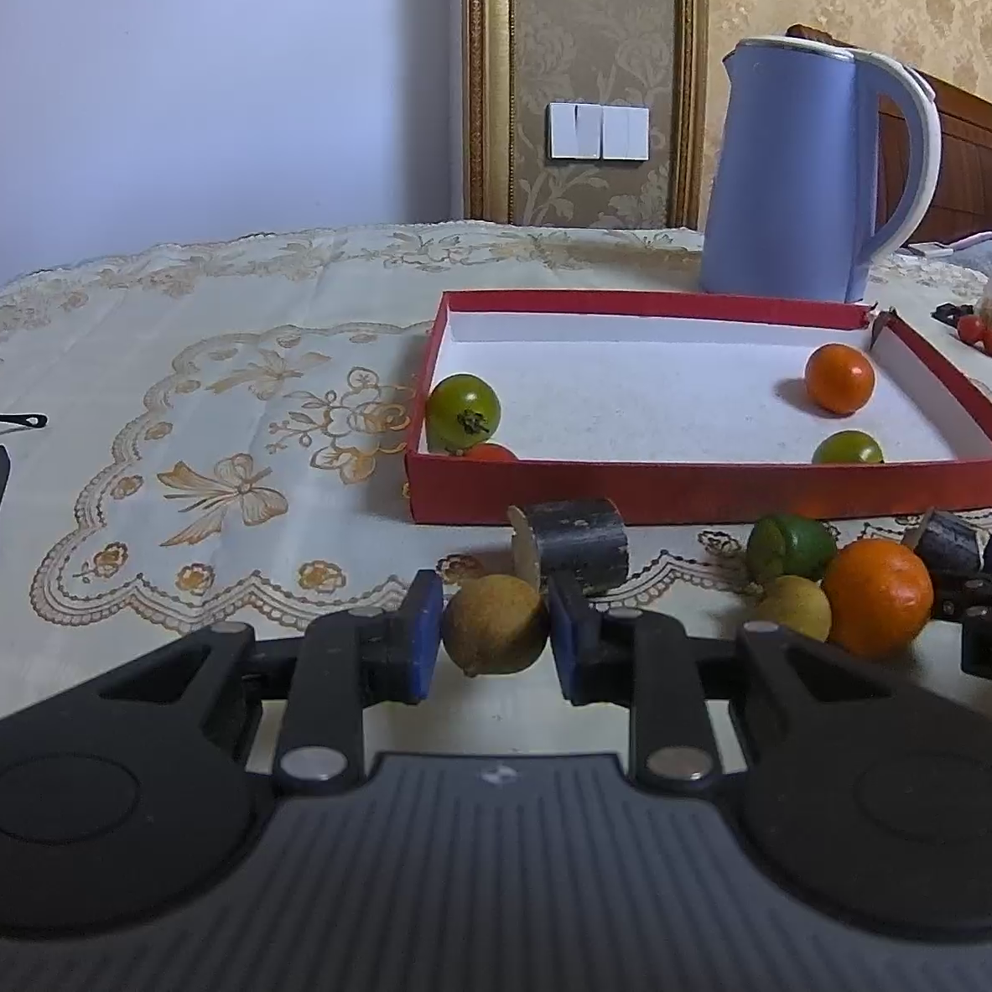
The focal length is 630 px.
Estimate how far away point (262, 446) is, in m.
0.30
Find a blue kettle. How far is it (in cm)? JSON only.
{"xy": [797, 172], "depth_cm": 40.8}
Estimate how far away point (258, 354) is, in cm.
39.3
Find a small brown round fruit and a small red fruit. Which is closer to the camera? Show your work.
Small brown round fruit: pixel (495, 626), depth ≈ 12.9 cm
Small red fruit: pixel (969, 327), depth ≈ 44.2 cm
Comparison: 12.9 < 44.2
Closer to the camera: small brown round fruit
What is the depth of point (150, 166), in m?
0.81
